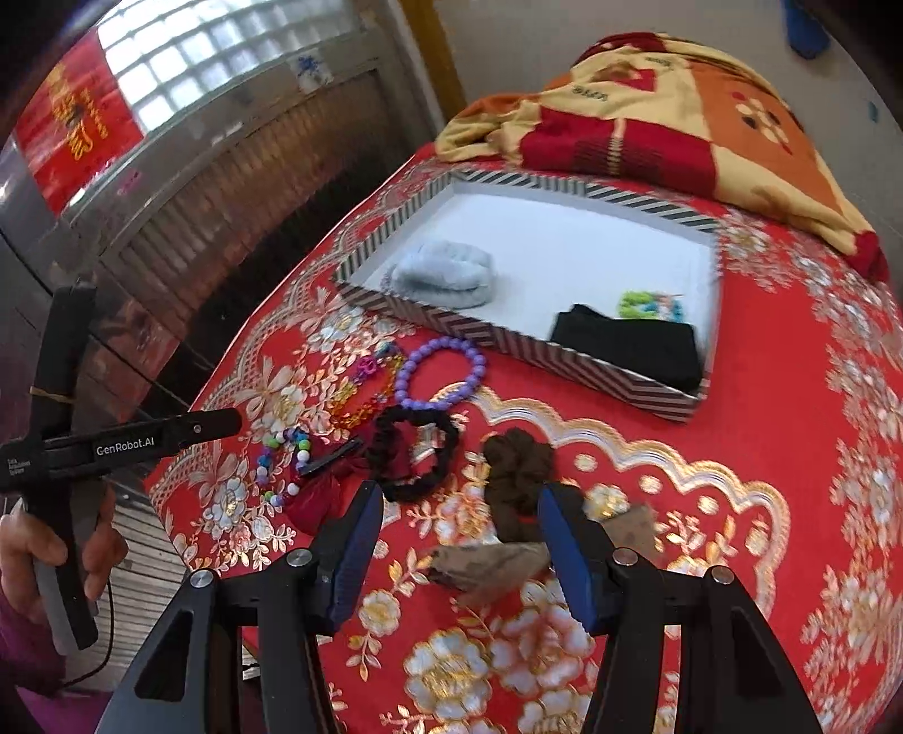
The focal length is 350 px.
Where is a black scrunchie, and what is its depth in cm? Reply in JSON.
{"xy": [384, 447], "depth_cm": 22.5}
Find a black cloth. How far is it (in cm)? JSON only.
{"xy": [660, 350], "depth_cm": 19.1}
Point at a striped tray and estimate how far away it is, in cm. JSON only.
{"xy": [587, 370], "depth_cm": 21.0}
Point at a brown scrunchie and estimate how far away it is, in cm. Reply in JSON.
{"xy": [522, 464], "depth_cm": 19.5}
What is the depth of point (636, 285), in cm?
26.2
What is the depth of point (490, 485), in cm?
20.0
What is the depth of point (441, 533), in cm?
20.8
